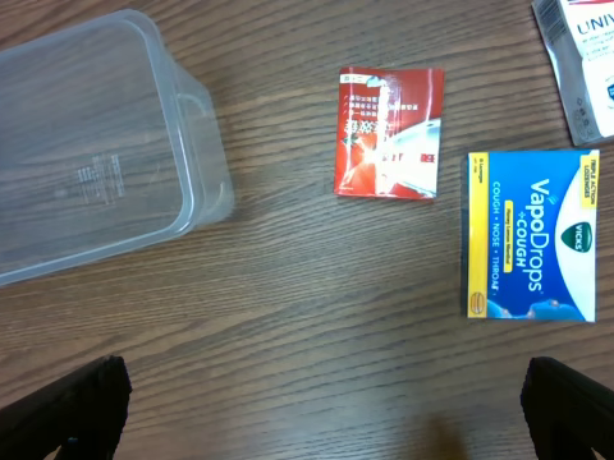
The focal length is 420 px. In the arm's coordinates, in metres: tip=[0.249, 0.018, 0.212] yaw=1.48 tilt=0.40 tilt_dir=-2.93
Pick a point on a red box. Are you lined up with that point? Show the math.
Red box: at (390, 100)
Where the gripper would land: (357, 260)
Gap right in the picture: about 0.023 m
Gap up in the picture: about 0.114 m
Picture right, in the arm's axes = (cos(yaw), sin(yaw)) = (cos(1.48), sin(1.48)) = (0.091, 0.996)
Picture up, in the arm's axes = (-sin(yaw), cos(yaw)) = (-0.996, 0.091)
Move = gap right * picture right + gap up * picture up = 0.023 * (0.091, 0.996) + 0.114 * (-0.996, 0.091) = (-0.111, 0.033) m
Goal = tip + move = (0.249, 0.018) + (-0.111, 0.033) = (0.138, 0.051) m
Length of the move = sqrt((-0.111)^2 + 0.033^2) = 0.116 m
Lined up (within 0.02 m)? 0.116 >= 0.02, so no
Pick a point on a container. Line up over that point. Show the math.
Container: at (72, 165)
Where the gripper would land: (357, 260)
Gap right in the picture: about -0.243 m
Gap up in the picture: about 0.075 m
Picture right, in the arm's axes = (cos(yaw), sin(yaw)) = (cos(1.48), sin(1.48)) = (0.091, 0.996)
Picture up, in the arm's axes = (-sin(yaw), cos(yaw)) = (-0.996, 0.091)
Move = gap right * picture right + gap up * picture up = -0.243 * (0.091, 0.996) + 0.075 * (-0.996, 0.091) = (-0.097, -0.235) m
Goal = tip + move = (0.249, 0.018) + (-0.097, -0.235) = (0.152, -0.217) m
Length of the move = sqrt((-0.097)^2 + (-0.235)^2) = 0.254 m
Already lined up (within 0.02 m)? 0.254 >= 0.02, so no
